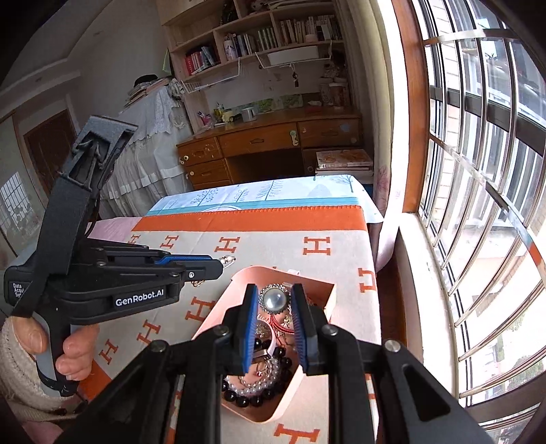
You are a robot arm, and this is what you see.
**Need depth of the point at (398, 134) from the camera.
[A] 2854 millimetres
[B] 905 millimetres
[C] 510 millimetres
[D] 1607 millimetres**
[C] 510 millimetres

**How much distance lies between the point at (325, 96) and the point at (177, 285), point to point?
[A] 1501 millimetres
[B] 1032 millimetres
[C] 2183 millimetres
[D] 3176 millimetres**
[A] 1501 millimetres

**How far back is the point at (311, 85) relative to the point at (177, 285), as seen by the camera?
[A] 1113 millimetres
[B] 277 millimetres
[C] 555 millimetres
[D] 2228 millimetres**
[A] 1113 millimetres

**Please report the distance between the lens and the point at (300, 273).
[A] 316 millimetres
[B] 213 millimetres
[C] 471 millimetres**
[A] 316 millimetres

